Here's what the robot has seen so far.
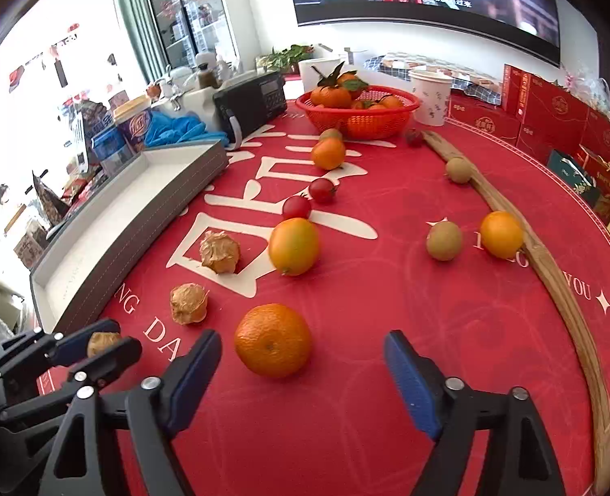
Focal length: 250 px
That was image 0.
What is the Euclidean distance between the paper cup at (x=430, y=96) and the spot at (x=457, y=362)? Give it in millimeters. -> approximately 356 mm
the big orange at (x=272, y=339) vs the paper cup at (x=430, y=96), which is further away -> the paper cup
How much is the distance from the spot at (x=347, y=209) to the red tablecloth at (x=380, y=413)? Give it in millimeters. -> approximately 155 mm
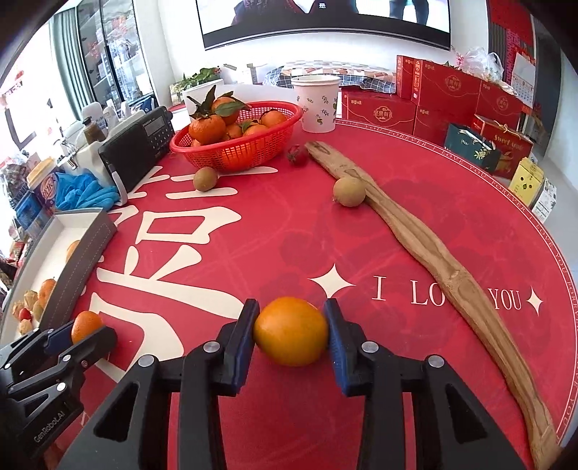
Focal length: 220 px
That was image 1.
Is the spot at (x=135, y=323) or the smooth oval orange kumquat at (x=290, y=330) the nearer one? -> the smooth oval orange kumquat at (x=290, y=330)
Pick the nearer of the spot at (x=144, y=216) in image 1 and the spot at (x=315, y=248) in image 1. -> the spot at (x=315, y=248) in image 1
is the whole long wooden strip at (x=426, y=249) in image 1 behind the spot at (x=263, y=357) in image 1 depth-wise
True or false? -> true
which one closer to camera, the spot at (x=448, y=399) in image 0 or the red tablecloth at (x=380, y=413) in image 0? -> the spot at (x=448, y=399) in image 0
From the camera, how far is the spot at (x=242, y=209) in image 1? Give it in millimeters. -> approximately 201 mm
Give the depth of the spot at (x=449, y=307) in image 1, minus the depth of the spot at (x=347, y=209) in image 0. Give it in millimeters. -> -87 mm
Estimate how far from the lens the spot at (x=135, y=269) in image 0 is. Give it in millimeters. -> approximately 199 mm
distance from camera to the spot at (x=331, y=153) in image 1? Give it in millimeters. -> approximately 237 mm
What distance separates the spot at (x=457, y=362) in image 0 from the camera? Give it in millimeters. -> approximately 109 mm
